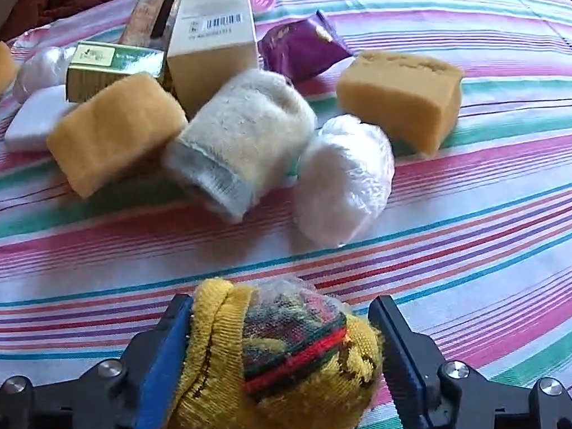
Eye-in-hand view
(1) In the real world, how long is the white wrapped ball near <346, 181>? Answer in a sentence.
Solution: The length of the white wrapped ball near <346, 181> is about 0.062 meters.
(2) how wide the white wrapped ball near <346, 181> is? Answer in a sentence.
Solution: The white wrapped ball near <346, 181> has a width of 0.042 meters.
(3) How do the striped tablecloth near <506, 209> and the purple packet near <306, 42> compare, which is closer to the camera? Answer in a sentence.
Solution: When the striped tablecloth near <506, 209> and the purple packet near <306, 42> are compared by distance to the camera, the closer is the striped tablecloth.
(4) Checking: how far is the white wrapped ball near <346, 181> from my camera right now? Answer in a sentence.
Solution: The white wrapped ball near <346, 181> is at a depth of 0.141 meters.
